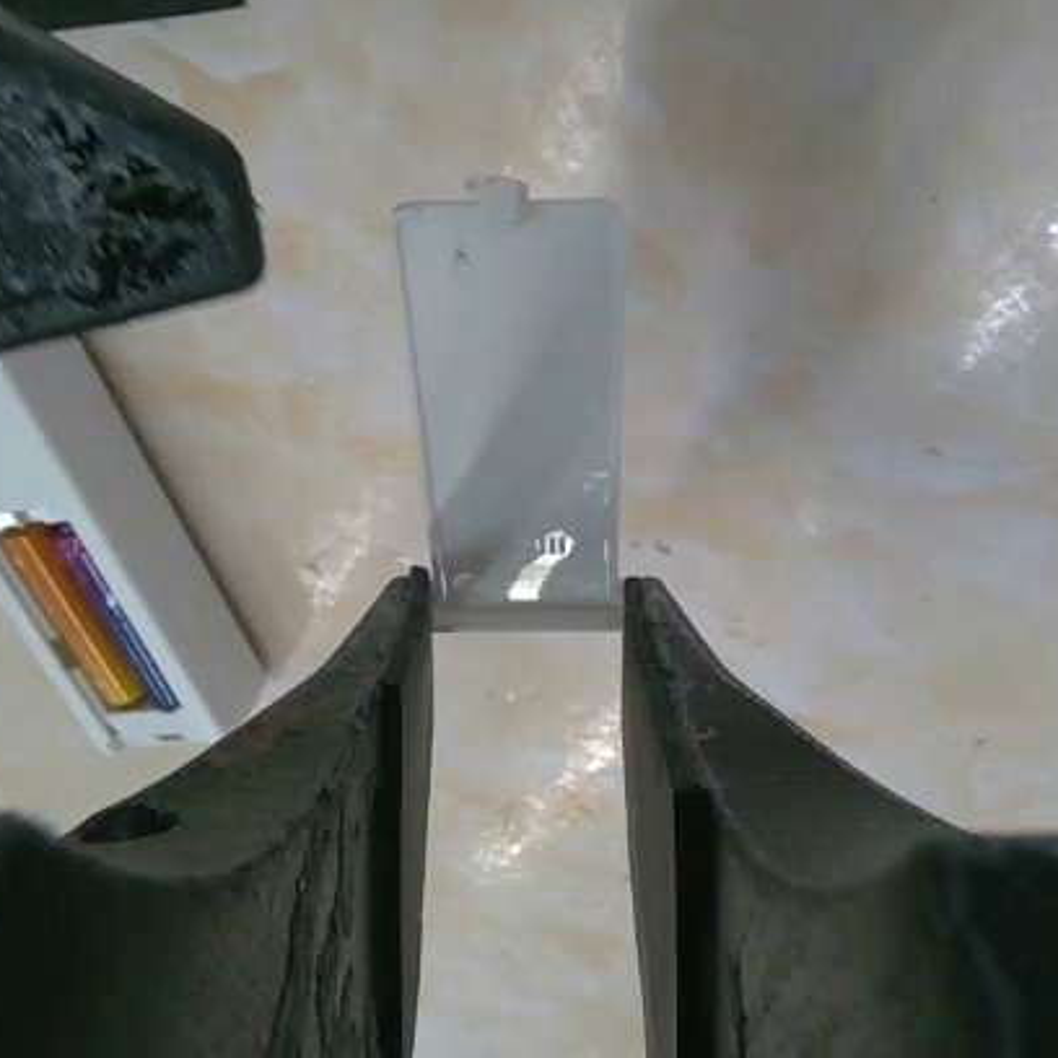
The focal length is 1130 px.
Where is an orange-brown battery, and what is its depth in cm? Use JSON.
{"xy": [32, 553], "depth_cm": 21.3}
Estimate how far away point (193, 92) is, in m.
0.18
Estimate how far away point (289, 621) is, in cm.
23.2
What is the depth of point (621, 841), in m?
0.24
